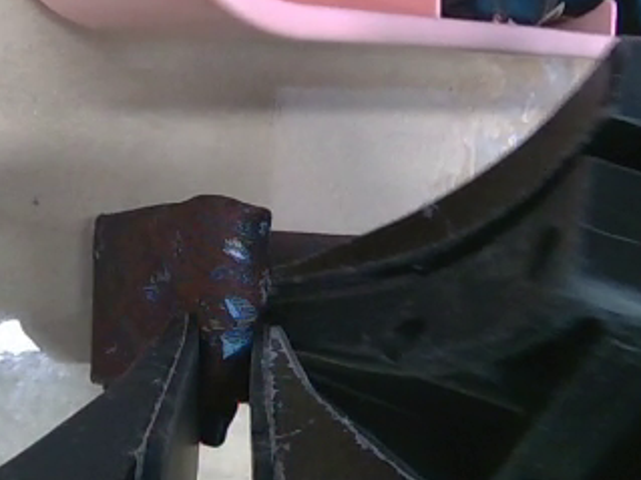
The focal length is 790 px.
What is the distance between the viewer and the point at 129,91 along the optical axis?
188 millimetres

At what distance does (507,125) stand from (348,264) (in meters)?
0.154

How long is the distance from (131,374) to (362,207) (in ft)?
0.466

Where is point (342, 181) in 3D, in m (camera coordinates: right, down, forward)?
(0.006, -0.018, 0.238)

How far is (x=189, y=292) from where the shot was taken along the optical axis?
5.43 inches

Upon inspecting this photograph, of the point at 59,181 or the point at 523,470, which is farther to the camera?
the point at 59,181

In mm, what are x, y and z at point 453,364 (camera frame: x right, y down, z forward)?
(19, 18, 116)

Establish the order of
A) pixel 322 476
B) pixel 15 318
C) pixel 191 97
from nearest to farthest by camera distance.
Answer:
1. pixel 322 476
2. pixel 15 318
3. pixel 191 97

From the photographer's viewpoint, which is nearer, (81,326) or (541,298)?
(541,298)

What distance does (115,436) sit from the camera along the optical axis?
0.291 feet

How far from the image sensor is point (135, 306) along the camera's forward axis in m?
0.152

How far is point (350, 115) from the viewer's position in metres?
0.237

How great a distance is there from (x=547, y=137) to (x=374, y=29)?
0.032 m

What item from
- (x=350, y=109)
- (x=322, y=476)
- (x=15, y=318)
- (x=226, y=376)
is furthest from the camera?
(x=350, y=109)

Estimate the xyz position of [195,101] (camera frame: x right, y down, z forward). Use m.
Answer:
(-0.033, -0.036, 0.201)

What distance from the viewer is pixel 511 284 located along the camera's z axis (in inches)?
4.28

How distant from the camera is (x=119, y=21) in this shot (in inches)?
6.09

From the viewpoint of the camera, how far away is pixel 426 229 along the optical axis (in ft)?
0.468

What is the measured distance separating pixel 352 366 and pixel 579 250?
56 millimetres

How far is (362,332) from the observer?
136 millimetres

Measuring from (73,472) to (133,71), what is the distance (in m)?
0.130

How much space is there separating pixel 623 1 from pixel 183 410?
14.8 centimetres

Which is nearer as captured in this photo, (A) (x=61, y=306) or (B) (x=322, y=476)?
(B) (x=322, y=476)
